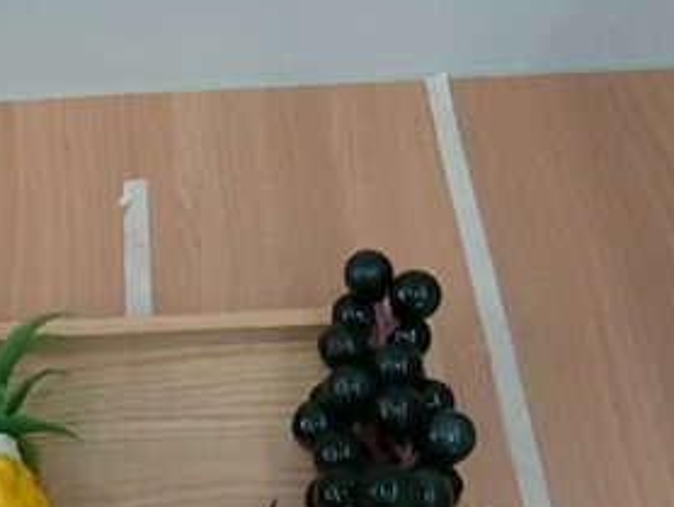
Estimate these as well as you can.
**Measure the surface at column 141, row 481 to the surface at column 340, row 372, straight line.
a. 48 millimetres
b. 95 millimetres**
b

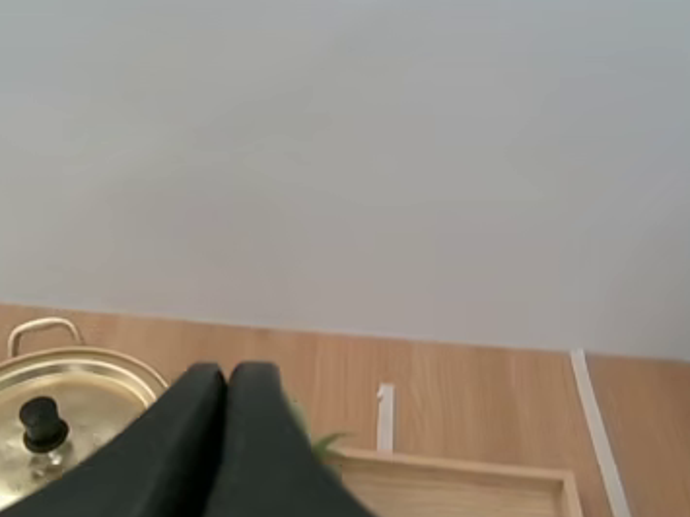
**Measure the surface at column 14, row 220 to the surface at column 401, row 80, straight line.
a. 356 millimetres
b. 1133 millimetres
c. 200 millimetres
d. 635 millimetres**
a

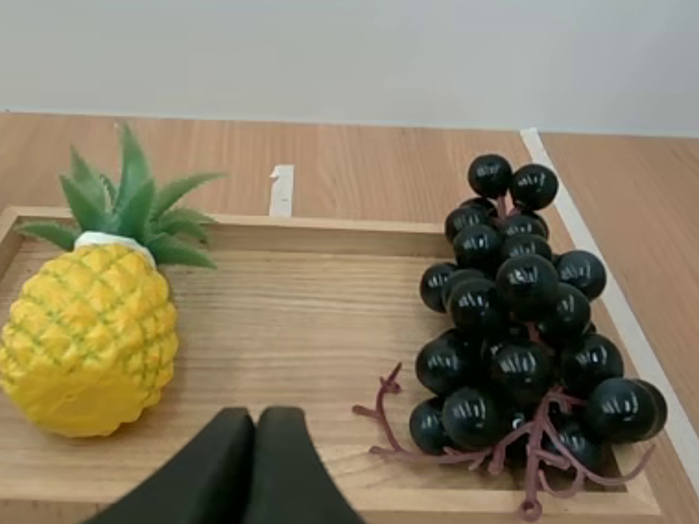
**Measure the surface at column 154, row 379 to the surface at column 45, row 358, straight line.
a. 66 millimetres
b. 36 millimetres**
b

